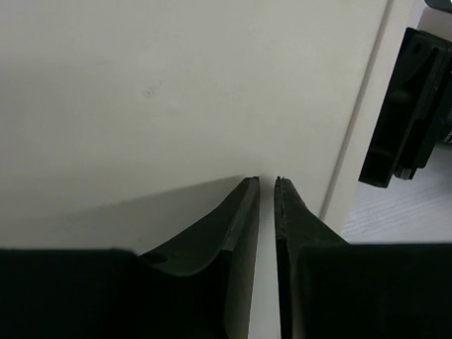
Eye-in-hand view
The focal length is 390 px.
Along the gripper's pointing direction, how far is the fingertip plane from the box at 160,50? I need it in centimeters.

Still 2.9 centimeters.

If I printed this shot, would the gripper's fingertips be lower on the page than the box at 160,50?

Yes.

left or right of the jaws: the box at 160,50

Pretty sure it's left.

